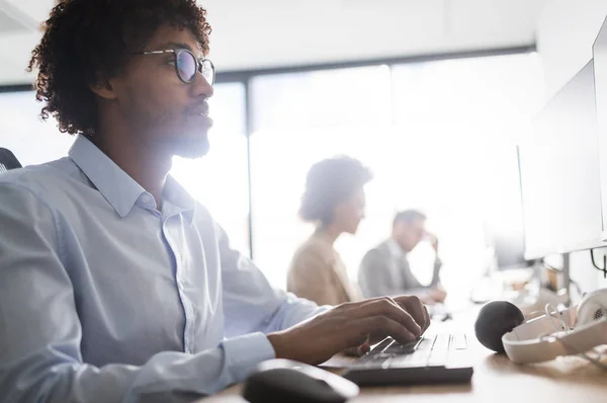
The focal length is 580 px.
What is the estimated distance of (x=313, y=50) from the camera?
4938 millimetres

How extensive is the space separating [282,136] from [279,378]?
189 inches

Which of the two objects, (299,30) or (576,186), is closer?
(576,186)

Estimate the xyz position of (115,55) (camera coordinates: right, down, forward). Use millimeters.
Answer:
(-451, -351, 1404)

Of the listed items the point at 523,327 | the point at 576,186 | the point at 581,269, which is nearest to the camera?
the point at 523,327

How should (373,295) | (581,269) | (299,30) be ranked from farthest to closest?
1. (299,30)
2. (373,295)
3. (581,269)

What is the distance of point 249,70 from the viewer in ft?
17.4

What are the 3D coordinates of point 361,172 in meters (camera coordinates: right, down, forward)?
(0.33, -0.17, 3.35)

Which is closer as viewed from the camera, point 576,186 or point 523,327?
point 523,327

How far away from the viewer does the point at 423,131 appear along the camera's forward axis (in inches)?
201

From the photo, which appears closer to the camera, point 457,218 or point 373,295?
point 373,295

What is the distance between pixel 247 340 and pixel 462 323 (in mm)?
1352

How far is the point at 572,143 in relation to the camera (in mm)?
1439

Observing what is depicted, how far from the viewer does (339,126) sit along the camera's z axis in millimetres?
5199

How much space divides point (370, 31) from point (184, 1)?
3.27 metres

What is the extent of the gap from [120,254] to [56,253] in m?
0.14

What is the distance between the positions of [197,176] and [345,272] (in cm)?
247

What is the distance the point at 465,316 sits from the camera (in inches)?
100

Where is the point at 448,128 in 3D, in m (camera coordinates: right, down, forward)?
(1.26, -0.64, 5.06)

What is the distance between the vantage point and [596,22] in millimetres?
2957

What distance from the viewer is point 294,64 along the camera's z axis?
17.2ft

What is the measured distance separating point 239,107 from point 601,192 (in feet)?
14.5

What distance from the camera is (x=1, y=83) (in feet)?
17.8
